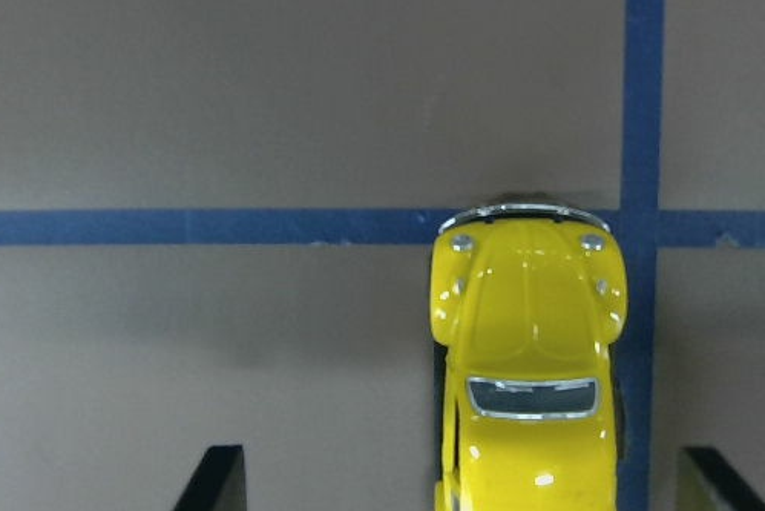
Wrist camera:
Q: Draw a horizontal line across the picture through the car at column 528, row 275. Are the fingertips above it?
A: no
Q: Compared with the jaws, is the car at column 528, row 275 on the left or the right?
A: right
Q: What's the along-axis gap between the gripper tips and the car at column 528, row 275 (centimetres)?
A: 1.3 cm
